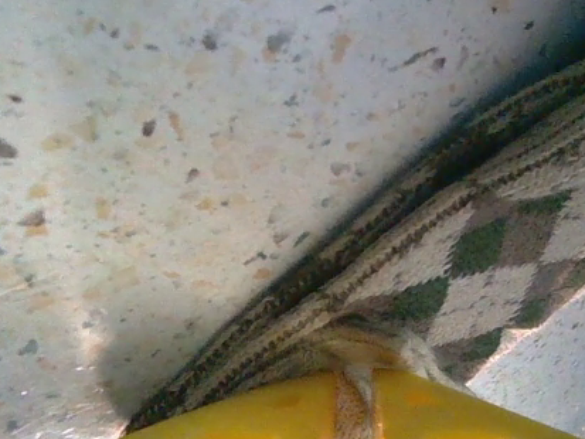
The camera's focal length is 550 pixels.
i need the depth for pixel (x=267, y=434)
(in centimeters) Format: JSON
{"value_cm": 7.1}
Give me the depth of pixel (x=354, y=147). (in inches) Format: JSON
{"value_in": 3.0}
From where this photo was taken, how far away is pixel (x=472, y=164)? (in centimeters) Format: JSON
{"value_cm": 8.1}
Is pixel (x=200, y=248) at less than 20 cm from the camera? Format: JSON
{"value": true}
